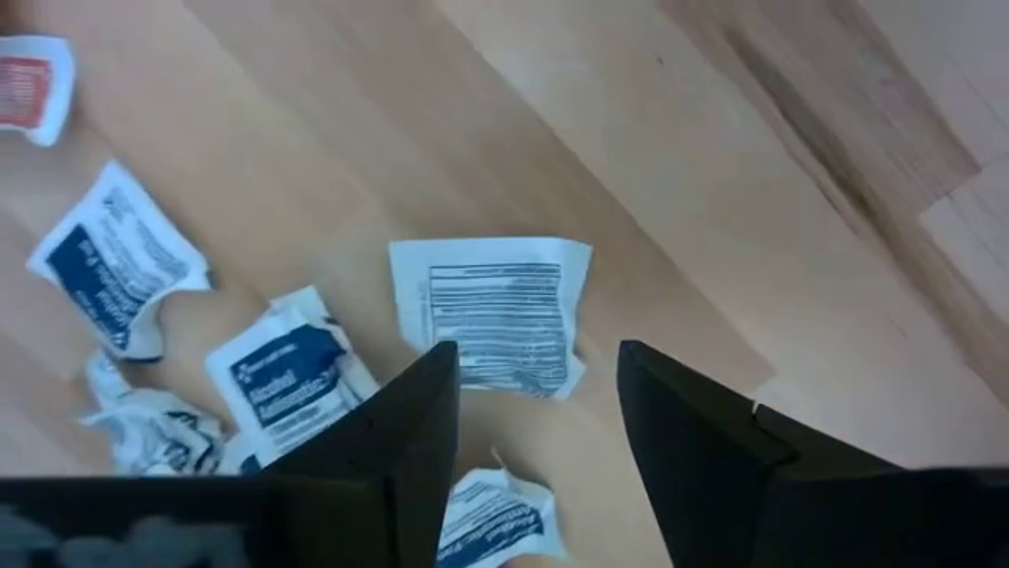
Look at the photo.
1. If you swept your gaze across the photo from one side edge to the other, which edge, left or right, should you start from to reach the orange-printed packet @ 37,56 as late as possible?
right
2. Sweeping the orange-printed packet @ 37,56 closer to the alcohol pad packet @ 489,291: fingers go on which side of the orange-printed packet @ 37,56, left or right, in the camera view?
left
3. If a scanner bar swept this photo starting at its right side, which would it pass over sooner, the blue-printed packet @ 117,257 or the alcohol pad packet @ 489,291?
the alcohol pad packet
